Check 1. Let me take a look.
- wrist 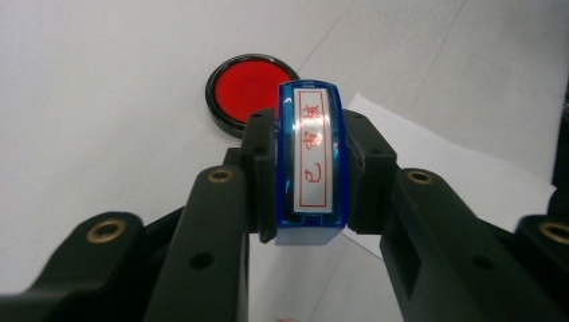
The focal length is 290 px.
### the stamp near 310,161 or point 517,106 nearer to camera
stamp near 310,161

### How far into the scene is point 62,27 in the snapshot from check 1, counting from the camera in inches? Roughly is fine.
9

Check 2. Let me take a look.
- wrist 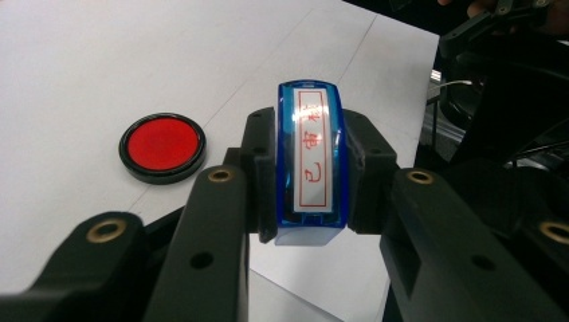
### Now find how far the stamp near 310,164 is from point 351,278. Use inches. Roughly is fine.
6

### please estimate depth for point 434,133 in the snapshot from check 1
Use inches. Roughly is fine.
8

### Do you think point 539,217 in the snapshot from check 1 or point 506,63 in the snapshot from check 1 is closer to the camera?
point 539,217 in the snapshot from check 1

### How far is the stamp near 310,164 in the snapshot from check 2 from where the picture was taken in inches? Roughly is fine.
4

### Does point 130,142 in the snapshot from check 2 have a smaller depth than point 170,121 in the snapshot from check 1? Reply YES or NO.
NO

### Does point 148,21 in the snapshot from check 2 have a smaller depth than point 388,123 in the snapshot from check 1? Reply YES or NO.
NO

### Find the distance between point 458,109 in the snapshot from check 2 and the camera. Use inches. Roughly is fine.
29

